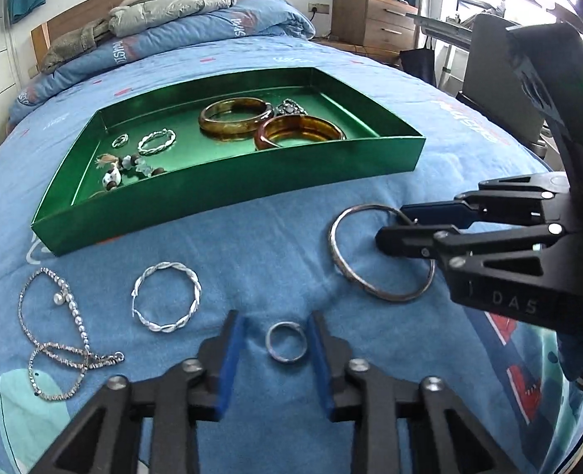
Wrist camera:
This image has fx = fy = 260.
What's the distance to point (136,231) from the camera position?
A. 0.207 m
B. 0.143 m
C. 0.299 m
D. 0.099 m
B.
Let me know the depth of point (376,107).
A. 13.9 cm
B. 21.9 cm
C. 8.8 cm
B.
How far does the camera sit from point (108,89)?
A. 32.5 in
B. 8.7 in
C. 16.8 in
C.
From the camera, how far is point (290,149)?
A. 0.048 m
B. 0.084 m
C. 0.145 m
C.
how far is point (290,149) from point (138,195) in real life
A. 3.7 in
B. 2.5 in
A.
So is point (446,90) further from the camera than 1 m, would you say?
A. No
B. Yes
B.
